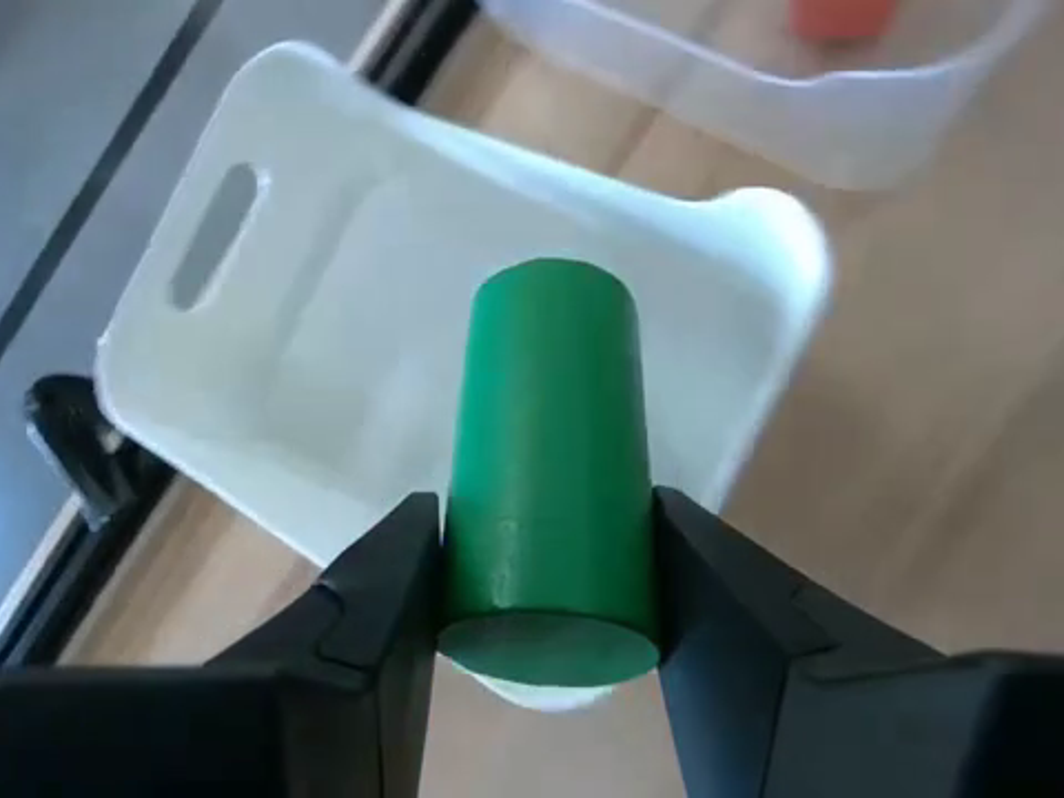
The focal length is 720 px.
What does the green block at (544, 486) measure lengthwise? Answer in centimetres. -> 6.2 centimetres
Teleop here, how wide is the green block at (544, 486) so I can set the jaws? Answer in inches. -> 1.0 inches
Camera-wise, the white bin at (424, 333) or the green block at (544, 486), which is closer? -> the green block
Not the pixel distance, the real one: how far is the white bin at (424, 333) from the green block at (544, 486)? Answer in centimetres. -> 20.1 centimetres
